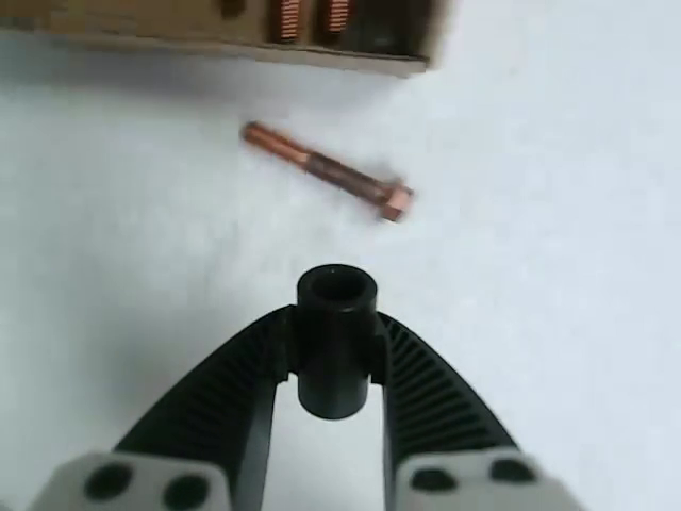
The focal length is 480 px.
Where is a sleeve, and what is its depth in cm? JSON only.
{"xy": [335, 357], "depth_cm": 12.2}
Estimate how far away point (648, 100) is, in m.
0.181
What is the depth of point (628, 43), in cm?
17.4
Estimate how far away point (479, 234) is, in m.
0.203
